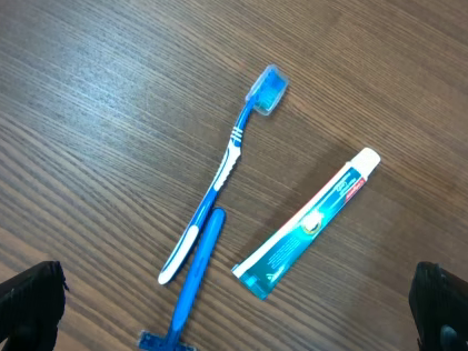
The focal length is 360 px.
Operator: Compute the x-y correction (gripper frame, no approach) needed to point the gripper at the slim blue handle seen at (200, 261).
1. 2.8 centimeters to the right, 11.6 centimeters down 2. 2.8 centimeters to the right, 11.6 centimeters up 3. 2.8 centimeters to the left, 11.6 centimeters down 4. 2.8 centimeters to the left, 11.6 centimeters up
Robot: 3. 2.8 centimeters to the left, 11.6 centimeters down
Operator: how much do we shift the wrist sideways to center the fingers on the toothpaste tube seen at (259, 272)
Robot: 1.6 centimeters to the right.
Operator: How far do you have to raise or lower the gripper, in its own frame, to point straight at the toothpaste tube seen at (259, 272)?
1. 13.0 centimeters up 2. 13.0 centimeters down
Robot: 2. 13.0 centimeters down
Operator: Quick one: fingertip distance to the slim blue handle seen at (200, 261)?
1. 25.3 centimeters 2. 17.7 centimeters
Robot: 2. 17.7 centimeters
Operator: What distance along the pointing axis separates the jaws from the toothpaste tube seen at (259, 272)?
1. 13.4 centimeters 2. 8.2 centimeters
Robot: 1. 13.4 centimeters
